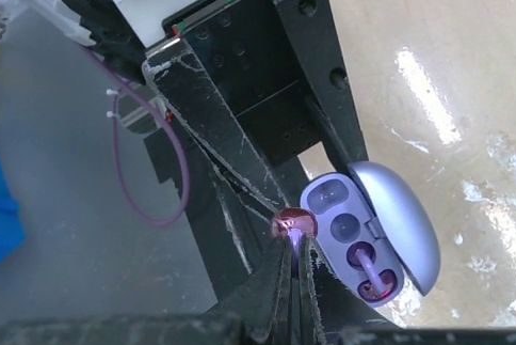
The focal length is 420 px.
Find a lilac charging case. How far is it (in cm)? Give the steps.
Pixel: (369, 212)
Edge pixels: (346, 176), (402, 288)
Apparent span = √((402 - 346)² + (288 - 176)²) = 125 px
Physical span ≈ 5.4 cm
Distance = focal length · physical span / apparent span = 420 · 5.4 / 125 = 18.1 cm
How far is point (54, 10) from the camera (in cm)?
34.1
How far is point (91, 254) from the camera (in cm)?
53.0
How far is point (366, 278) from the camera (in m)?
0.182
